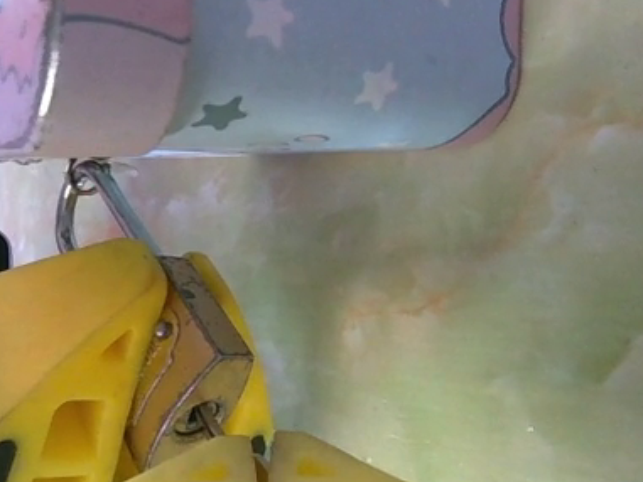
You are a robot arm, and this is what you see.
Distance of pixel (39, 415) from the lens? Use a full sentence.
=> From where the picture was taken, pixel (39, 415) is about 0.096 m away.
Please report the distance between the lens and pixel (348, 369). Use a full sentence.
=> The depth of pixel (348, 369) is 0.145 m.
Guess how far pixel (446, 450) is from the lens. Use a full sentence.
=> Relative to the camera, pixel (446, 450) sits at a depth of 0.124 m.
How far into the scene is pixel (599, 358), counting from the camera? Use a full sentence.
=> The depth of pixel (599, 358) is 0.100 m.
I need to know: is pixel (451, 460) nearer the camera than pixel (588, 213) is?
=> no
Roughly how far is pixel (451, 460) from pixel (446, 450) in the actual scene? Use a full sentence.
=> The distance from pixel (451, 460) to pixel (446, 450) is 0.002 m.
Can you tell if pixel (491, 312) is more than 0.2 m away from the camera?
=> no
